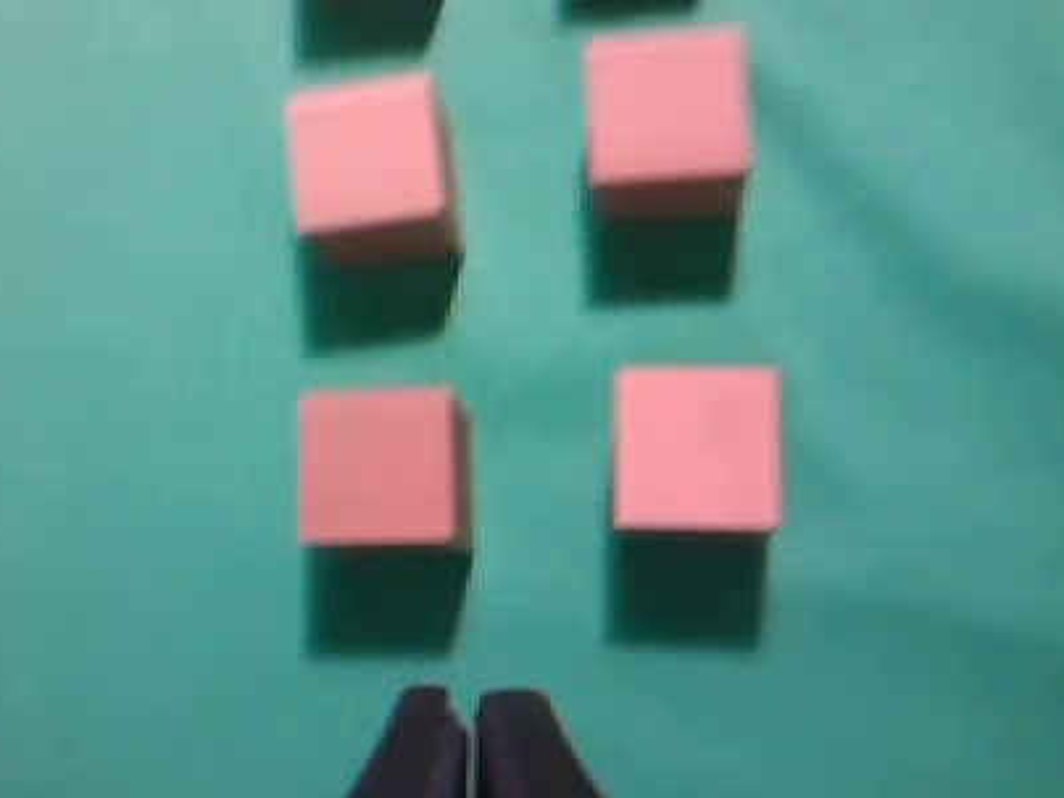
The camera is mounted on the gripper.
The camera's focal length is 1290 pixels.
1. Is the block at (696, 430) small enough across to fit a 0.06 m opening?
Yes.
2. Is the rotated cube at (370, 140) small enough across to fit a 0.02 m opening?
No.
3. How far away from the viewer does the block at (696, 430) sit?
23.8 cm.
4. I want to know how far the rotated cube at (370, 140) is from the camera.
25.8 cm.
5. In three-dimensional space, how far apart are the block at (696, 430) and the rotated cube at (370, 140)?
8.6 cm.
